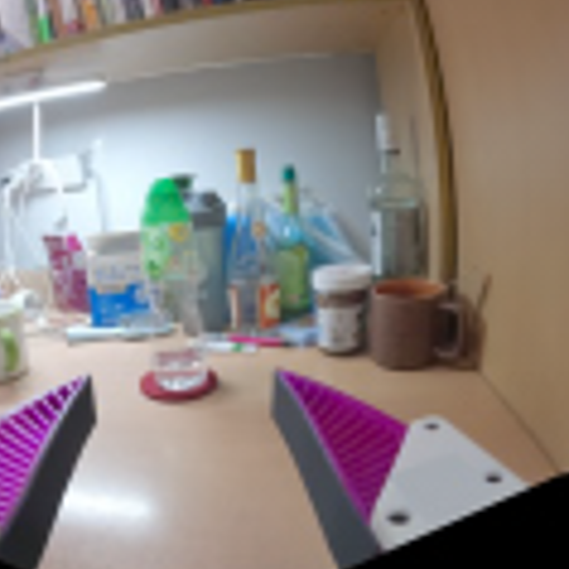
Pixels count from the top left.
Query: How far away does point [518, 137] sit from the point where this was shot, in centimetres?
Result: 33.1 centimetres
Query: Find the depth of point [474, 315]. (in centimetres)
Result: 48.2 centimetres
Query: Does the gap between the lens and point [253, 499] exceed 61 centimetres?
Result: no
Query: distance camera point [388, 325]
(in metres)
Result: 0.484 metres
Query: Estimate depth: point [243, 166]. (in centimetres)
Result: 57.7 centimetres
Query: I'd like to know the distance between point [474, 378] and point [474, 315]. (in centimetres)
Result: 7.9 centimetres
